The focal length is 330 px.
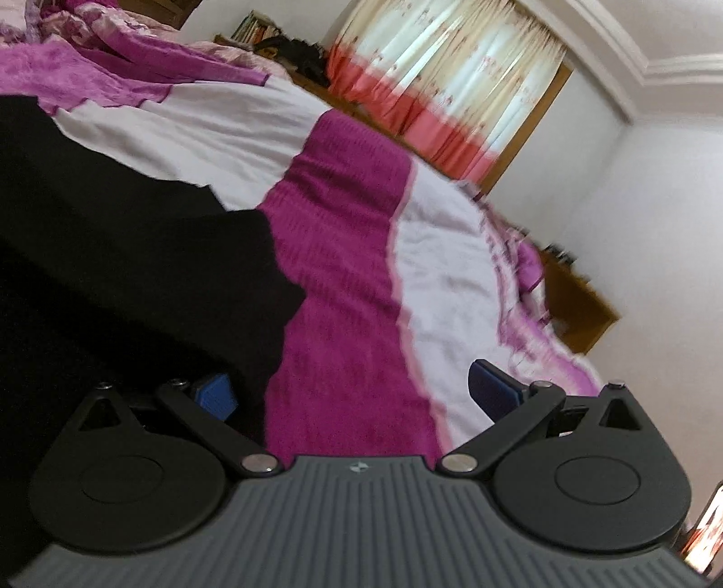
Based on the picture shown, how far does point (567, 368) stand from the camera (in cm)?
64.2

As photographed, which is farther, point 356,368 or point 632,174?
point 632,174

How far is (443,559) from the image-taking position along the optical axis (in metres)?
0.034

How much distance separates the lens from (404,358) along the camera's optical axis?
29.9cm

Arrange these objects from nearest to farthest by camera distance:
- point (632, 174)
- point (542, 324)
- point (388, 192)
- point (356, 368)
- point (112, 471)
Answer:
point (112, 471) → point (356, 368) → point (388, 192) → point (542, 324) → point (632, 174)

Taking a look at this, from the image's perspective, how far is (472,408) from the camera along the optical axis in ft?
0.894

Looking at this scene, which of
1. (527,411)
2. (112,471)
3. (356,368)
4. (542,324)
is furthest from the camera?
(542,324)

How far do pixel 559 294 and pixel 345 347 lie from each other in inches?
88.43

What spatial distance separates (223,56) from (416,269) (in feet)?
2.438

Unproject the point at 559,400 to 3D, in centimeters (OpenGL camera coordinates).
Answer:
(5.3, -3.1, -7.6)

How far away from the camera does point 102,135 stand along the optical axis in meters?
0.267

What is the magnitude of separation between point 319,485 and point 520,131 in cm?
296.8

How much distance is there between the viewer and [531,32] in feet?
6.657

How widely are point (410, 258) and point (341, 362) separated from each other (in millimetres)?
281

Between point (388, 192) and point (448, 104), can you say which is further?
point (448, 104)

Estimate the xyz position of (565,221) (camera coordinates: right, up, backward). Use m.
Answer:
(1.844, 0.551, -2.618)

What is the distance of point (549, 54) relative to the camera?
2.094m

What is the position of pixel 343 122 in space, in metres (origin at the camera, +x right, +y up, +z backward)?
(-0.030, 0.281, -0.545)

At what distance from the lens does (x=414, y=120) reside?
7.607ft

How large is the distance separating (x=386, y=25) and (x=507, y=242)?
2.214 m

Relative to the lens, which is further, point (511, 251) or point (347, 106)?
point (347, 106)

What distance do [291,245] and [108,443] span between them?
30.4 cm

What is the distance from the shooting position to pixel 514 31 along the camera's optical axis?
204.0 centimetres
